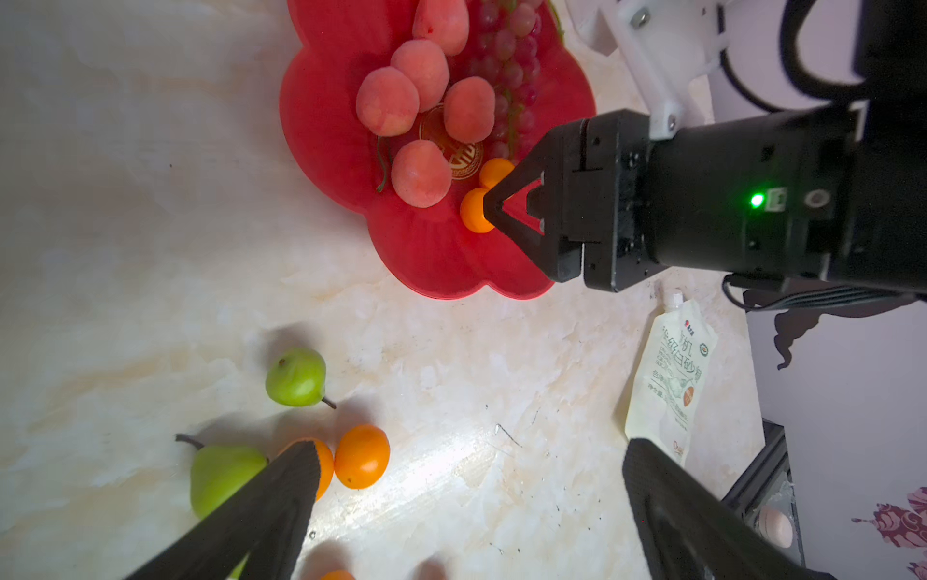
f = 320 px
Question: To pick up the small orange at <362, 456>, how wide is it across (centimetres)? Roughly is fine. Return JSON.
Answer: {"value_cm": 3}

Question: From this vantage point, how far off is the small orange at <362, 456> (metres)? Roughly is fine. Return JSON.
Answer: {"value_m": 0.19}

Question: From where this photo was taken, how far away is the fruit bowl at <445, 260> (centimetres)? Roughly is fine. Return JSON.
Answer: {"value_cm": 23}

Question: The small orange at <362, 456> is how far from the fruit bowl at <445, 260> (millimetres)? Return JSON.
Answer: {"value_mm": 125}

